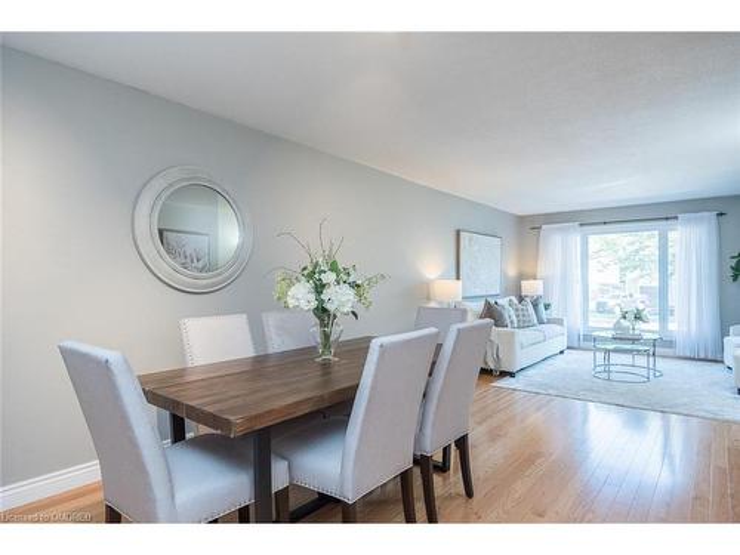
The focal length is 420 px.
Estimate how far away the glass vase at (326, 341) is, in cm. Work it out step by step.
Opposite edges: (327, 315), (330, 362)
Physical size ≈ 25.6 cm
Apparent size = sqrt((330 - 327)^2 + (362 - 315)^2) = 47 px
Distance from the camera = focal length * physical size / apparent size = 420 * 25.6 / 47 = 228.8 cm
